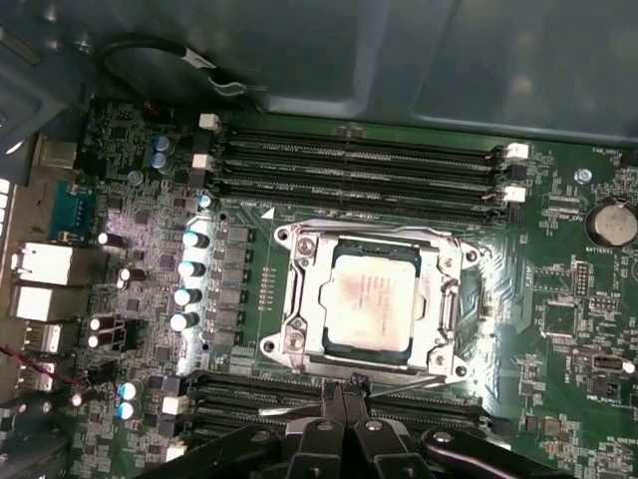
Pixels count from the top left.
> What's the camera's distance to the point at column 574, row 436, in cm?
18.7 cm, roughly.
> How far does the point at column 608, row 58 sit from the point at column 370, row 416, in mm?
Looks like 145 mm.
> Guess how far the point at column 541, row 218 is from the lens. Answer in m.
It's about 0.197 m away.
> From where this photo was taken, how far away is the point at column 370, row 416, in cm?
Approximately 13.0 cm.
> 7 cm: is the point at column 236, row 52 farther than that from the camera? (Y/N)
Y
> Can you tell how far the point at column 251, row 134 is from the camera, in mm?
Around 203 mm.
